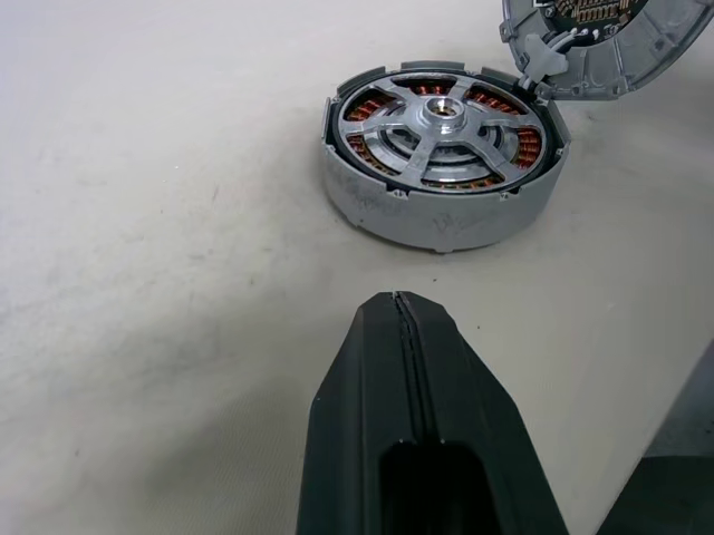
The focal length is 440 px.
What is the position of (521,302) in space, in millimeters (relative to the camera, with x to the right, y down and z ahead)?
(53, 11, 141)

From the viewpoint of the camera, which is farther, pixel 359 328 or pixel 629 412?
pixel 629 412

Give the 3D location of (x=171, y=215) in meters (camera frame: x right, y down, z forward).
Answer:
(-0.070, -0.020, 0.166)

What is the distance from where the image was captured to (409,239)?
15.2cm

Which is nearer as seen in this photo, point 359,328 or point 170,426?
point 359,328

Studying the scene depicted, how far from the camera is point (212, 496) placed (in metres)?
0.102

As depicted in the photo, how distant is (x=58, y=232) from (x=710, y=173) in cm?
25.8

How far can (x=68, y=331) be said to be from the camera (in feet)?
0.434

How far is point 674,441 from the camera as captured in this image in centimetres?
11.2

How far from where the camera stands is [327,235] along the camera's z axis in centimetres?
16.0

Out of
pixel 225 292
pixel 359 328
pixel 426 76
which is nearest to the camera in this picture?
pixel 359 328

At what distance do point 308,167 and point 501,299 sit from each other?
95 millimetres

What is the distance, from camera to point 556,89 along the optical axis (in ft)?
0.529

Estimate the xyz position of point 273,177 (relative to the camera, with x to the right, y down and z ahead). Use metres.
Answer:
(-0.034, -0.038, 0.181)

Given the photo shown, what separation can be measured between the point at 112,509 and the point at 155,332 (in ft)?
0.160

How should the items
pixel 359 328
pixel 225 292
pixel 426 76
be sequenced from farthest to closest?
pixel 426 76
pixel 225 292
pixel 359 328

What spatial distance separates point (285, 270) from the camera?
0.149 metres

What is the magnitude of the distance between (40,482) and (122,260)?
72 millimetres

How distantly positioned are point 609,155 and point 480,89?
0.066 meters

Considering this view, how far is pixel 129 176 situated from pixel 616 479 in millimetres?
196

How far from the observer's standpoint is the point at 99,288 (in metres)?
0.143

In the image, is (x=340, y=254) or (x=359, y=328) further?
(x=340, y=254)

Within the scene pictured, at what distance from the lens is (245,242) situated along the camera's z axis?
157 millimetres
